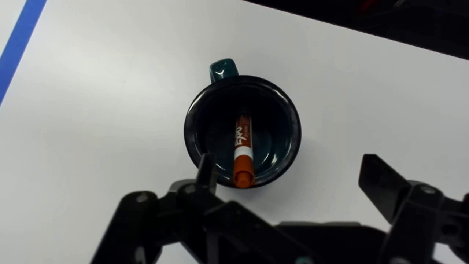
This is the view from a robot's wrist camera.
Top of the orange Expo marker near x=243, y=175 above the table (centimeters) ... 11.1
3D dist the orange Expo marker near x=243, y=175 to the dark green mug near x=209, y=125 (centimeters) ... 9.9
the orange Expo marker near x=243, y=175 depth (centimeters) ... 21.3
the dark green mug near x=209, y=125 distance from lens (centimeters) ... 29.6
